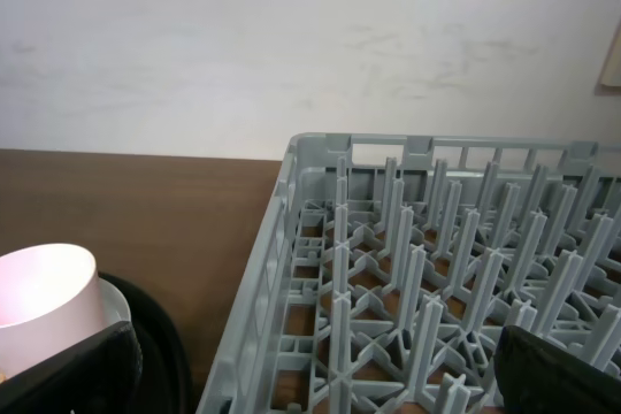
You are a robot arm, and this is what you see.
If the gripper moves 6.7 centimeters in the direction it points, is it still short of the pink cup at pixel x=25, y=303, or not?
Yep
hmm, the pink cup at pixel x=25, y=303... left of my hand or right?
Should be left.
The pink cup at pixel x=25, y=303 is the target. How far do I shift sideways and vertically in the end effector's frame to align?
The gripper should go 20.3 centimeters to the left and 9.8 centimeters down.
